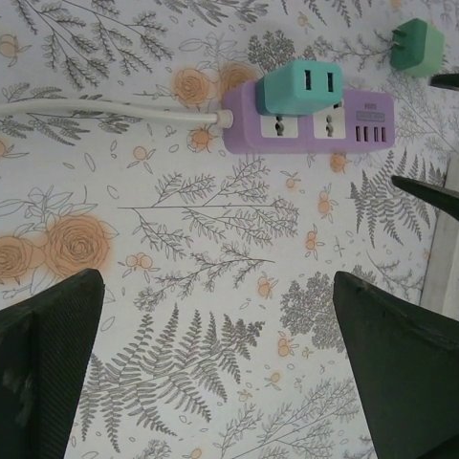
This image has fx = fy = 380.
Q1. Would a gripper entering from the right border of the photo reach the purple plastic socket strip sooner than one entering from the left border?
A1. yes

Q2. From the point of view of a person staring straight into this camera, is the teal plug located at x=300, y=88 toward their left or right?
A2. left

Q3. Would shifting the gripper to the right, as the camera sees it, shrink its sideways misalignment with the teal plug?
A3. yes

